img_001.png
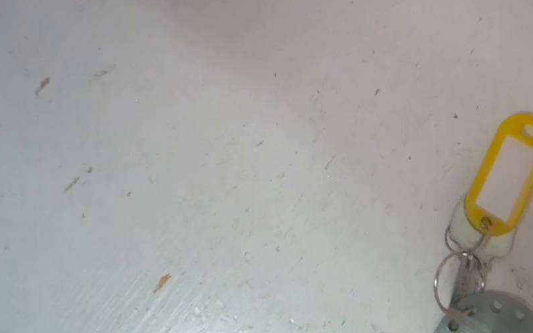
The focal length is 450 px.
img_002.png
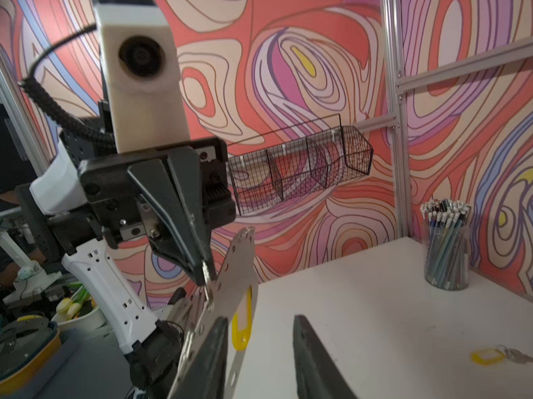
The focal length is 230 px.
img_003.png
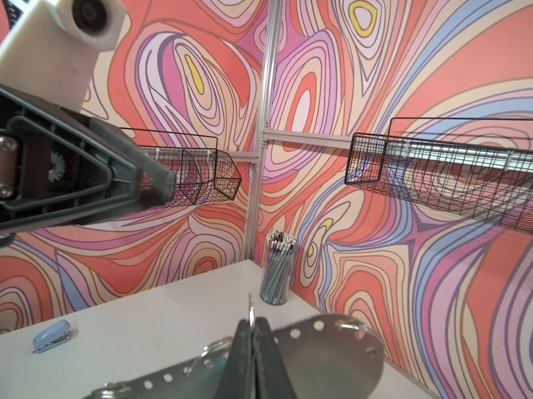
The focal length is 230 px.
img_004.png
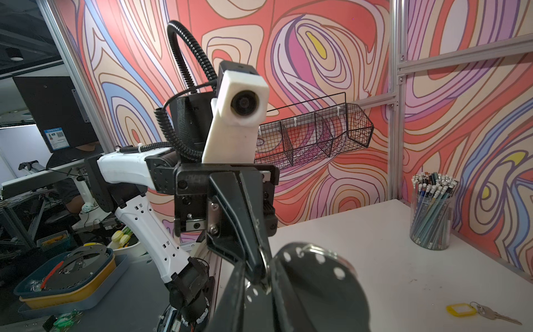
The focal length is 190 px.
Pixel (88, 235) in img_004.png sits 108.8 centimetres from the camera.
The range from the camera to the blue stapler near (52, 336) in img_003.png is 44.1 centimetres.
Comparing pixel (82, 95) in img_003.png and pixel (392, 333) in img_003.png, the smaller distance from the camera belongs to pixel (82, 95) in img_003.png.
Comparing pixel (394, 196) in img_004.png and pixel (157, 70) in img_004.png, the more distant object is pixel (394, 196) in img_004.png.
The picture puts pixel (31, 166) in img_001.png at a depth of 25.9 centimetres.
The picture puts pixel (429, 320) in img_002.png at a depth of 48.8 centimetres.
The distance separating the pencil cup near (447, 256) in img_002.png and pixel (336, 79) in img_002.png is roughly 52.4 centimetres.
